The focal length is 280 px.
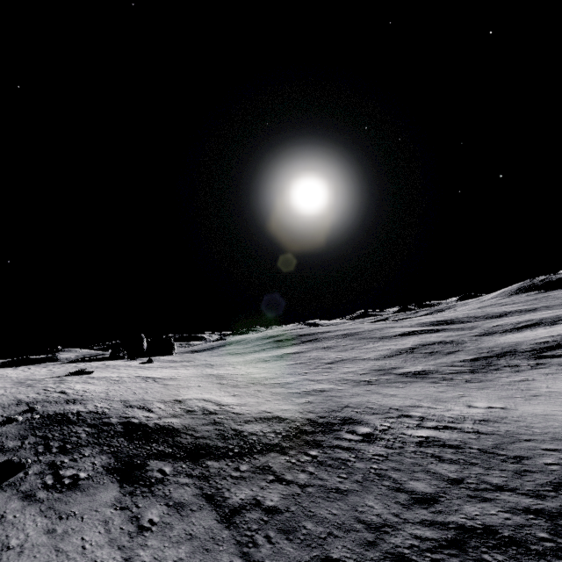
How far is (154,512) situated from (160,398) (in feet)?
55.4

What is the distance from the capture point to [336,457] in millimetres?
15984

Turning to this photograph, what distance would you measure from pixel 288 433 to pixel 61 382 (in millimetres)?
30584

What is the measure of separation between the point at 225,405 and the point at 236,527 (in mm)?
15381

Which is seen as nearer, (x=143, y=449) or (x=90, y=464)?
(x=90, y=464)

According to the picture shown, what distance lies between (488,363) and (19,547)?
131ft

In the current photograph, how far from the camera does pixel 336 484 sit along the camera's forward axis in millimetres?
13578

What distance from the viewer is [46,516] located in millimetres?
12703

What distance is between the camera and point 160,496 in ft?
45.7

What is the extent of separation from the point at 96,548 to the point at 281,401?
17.3m

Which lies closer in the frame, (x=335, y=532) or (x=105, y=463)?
(x=335, y=532)

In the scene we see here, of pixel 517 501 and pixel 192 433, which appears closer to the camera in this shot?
pixel 517 501

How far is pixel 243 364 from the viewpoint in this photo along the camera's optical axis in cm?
5703

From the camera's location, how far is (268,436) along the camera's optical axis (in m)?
19.4

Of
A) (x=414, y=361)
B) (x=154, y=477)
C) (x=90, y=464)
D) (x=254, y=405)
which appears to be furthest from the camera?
(x=414, y=361)

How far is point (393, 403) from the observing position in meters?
23.0

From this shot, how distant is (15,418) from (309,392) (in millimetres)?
24425

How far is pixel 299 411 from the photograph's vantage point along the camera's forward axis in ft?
77.7

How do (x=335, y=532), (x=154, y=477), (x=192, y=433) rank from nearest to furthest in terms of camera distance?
(x=335, y=532) → (x=154, y=477) → (x=192, y=433)

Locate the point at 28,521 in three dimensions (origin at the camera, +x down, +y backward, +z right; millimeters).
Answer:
(10623, -12430, -11167)

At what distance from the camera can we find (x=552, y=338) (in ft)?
117

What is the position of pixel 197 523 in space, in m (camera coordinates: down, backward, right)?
(10.41, -12.05, -3.60)

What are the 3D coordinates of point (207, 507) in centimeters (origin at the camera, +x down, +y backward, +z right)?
(1049, -1303, -340)
